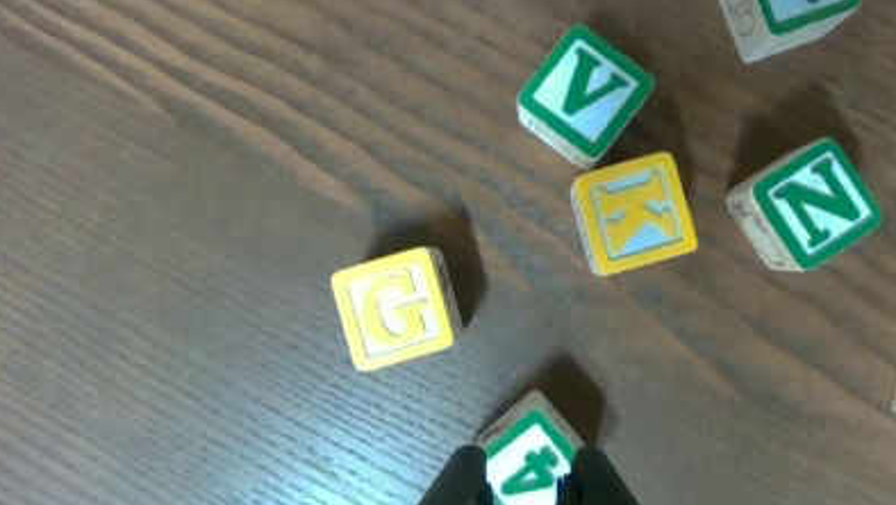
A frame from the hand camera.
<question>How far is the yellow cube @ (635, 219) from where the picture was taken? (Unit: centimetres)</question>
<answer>21.4</answer>
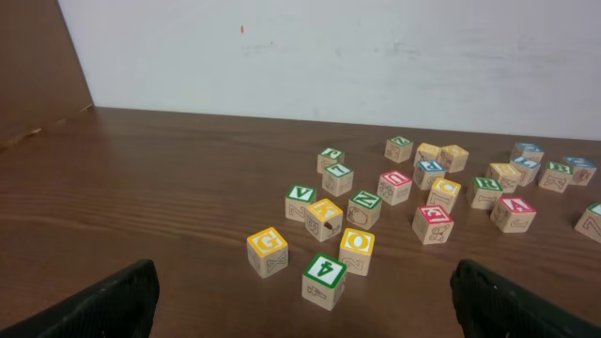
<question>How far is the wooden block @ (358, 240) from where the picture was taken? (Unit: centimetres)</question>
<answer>29.4</answer>
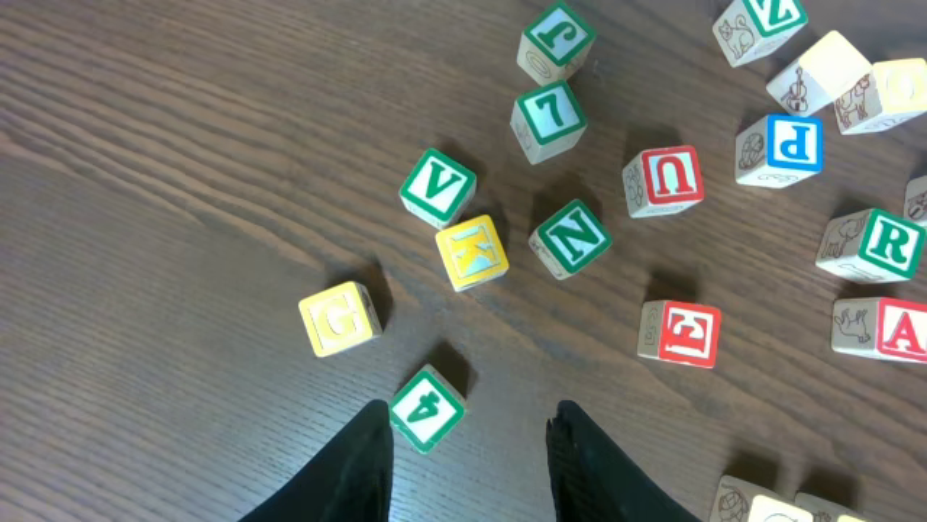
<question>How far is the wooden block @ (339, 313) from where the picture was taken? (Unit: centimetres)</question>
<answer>23.3</answer>
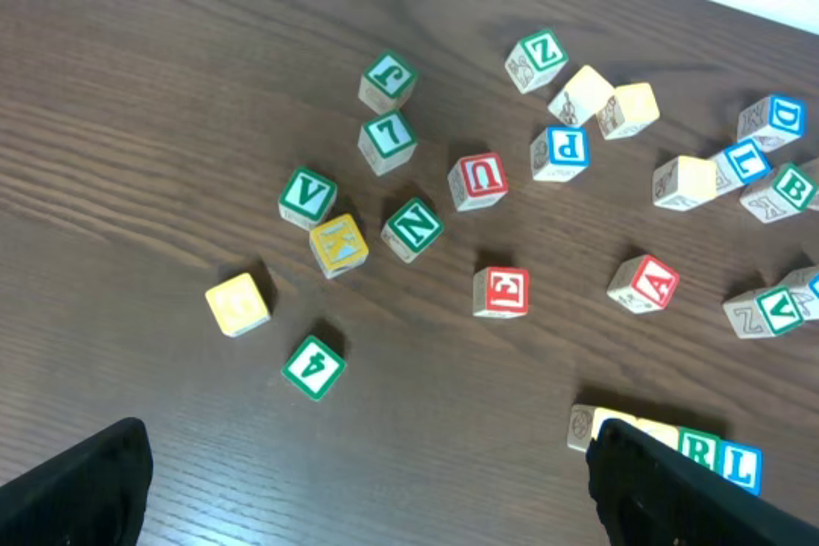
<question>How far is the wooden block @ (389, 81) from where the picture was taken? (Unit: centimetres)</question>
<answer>34.9</answer>
